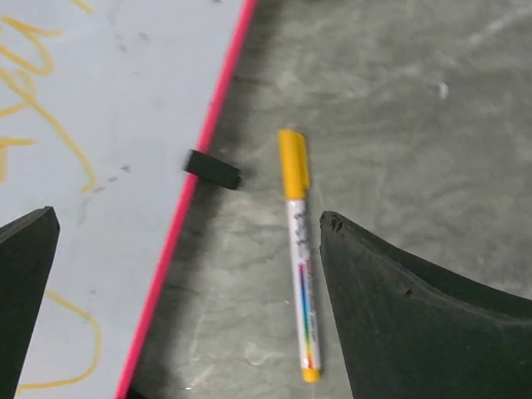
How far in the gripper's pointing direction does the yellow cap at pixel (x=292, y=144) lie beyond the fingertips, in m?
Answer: 0.095m more.
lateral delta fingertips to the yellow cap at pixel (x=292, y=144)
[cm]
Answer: It comes to 5.8cm right.
